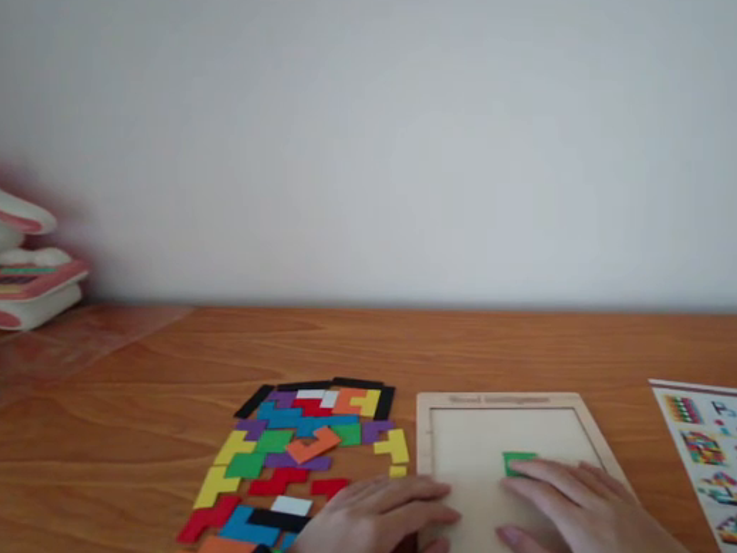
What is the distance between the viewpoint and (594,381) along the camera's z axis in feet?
1.568

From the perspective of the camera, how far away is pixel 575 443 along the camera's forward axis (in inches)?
15.44

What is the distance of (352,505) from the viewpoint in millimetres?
312

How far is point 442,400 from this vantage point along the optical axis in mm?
466

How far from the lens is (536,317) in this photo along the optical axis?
24.16 inches

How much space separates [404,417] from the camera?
0.449 m

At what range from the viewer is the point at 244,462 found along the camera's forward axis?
413 millimetres

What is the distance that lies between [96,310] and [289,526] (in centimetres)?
58.8

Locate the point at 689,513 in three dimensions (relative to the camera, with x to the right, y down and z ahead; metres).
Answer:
(0.257, 0.249, 0.322)

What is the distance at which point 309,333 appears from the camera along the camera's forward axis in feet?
2.016

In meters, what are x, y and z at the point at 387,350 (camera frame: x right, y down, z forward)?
(0.028, 0.125, 0.559)

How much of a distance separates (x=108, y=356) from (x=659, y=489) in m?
0.642

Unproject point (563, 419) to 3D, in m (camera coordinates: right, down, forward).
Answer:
(0.198, 0.190, 0.422)

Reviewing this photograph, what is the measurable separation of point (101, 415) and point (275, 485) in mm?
232

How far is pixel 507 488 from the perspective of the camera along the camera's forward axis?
34.9 centimetres
